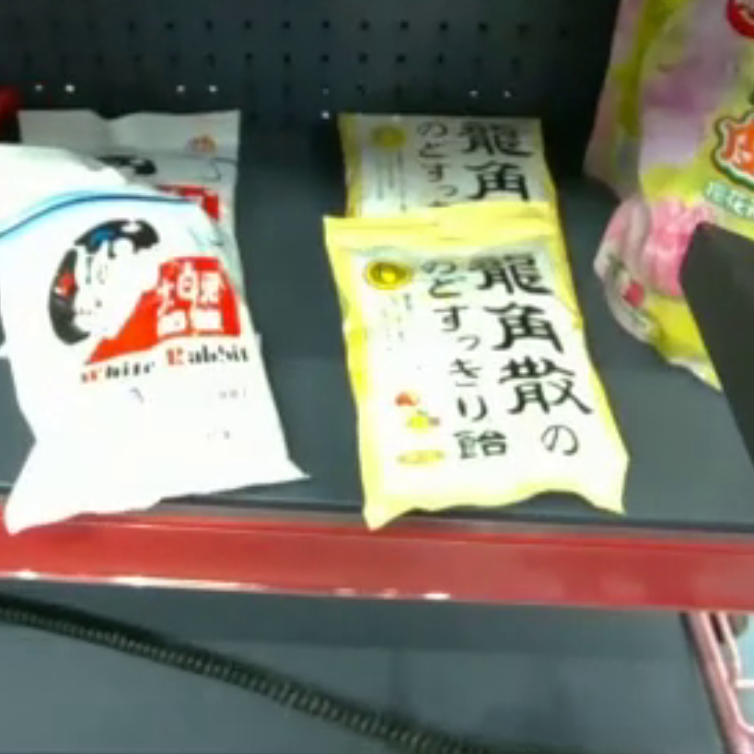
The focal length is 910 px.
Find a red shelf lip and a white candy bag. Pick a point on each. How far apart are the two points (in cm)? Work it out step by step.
Red shelf lip: pixel (191, 548), depth ≈ 35.8 cm
White candy bag: pixel (136, 354), depth ≈ 36.8 cm
Gap in the image plane ≈ 7.9 cm
Depth gap = 36.8 − 35.8 = 1.0 cm
Distance = √(gap in the image plane² + depth gap²) = √(7.9² + 1.0²) = 8.0 cm
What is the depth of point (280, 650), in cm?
64.7
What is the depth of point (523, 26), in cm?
46.5
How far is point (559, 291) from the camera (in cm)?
41.6
